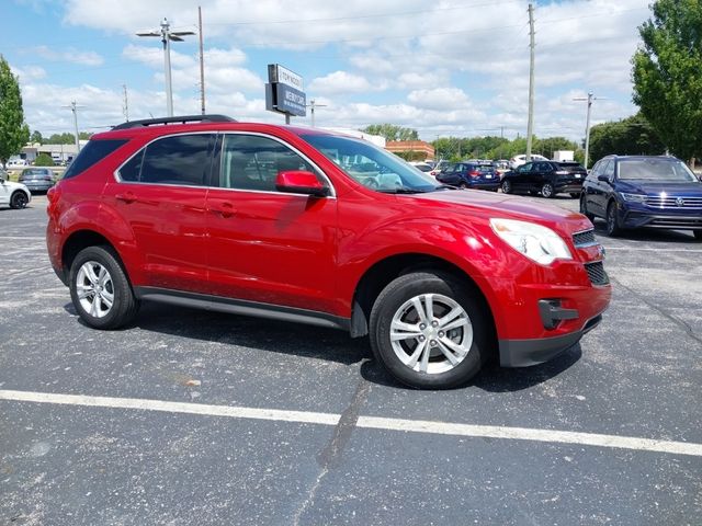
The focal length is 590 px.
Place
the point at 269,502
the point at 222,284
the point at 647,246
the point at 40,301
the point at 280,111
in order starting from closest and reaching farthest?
1. the point at 269,502
2. the point at 222,284
3. the point at 40,301
4. the point at 647,246
5. the point at 280,111

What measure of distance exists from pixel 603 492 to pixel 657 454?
56cm

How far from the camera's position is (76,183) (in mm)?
5199

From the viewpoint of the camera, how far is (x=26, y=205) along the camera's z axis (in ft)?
71.6

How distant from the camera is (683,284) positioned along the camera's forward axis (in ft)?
23.6

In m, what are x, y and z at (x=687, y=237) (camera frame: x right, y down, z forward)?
(6.65, -0.51, 11.67)

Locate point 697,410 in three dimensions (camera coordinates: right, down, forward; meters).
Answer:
(2.10, 0.89, 3.57)

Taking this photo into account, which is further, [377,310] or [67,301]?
[67,301]

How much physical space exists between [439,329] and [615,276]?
4.89 meters

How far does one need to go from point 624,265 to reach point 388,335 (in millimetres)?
5961

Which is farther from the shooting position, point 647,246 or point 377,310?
point 647,246

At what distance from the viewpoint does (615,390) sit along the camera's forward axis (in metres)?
3.88

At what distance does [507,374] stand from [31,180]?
30.0 m

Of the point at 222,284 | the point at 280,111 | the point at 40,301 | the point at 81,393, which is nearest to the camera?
the point at 81,393

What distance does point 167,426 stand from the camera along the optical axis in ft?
11.0

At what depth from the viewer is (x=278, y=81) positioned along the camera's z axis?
71.4 ft

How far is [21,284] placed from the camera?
23.7 ft

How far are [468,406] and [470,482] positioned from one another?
87 cm

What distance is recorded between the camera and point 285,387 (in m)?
3.91

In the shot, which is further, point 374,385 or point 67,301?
point 67,301

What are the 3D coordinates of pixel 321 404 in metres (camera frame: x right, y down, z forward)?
(-0.18, 0.88, 3.64)

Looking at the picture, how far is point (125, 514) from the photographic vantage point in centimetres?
253

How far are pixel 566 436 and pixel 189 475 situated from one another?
1999mm
